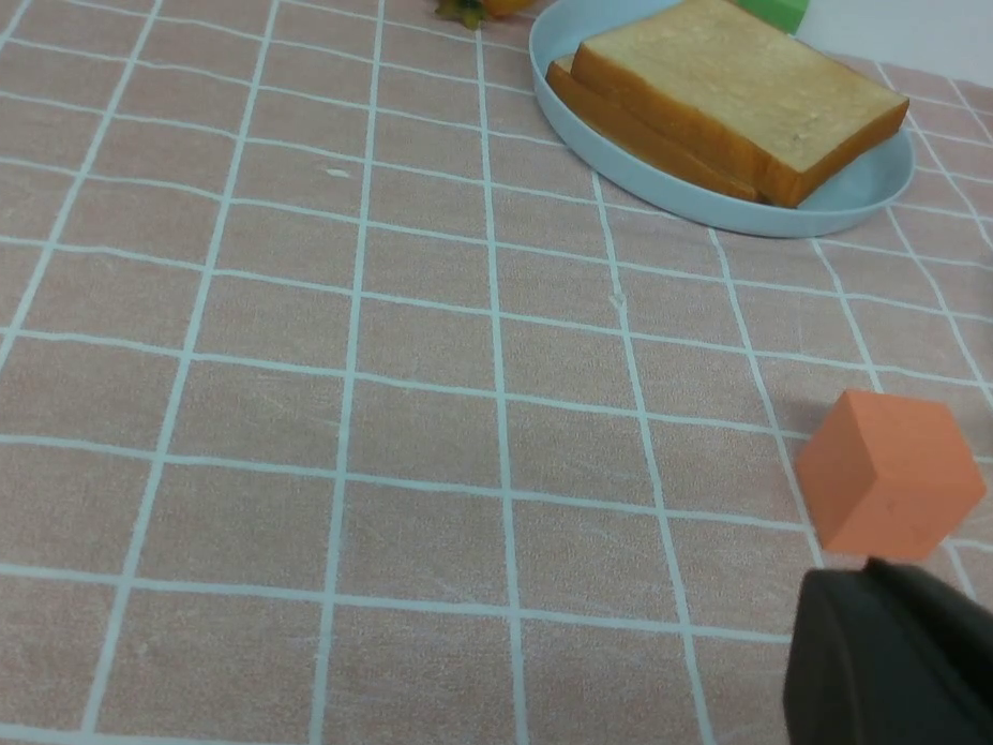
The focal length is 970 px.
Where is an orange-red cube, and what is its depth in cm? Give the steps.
Pixel: (889, 473)
Edges: (796, 467), (985, 484)
Size in pixels = √((985 − 796)² + (484 − 467)²) = 190 px
Actual size ≈ 5.9 cm
Depth = focal length × actual size / size in pixels = 970 × 5.9 / 190 = 30.1 cm
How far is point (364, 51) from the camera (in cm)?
50.1
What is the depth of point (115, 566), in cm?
24.8
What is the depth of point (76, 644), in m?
0.23
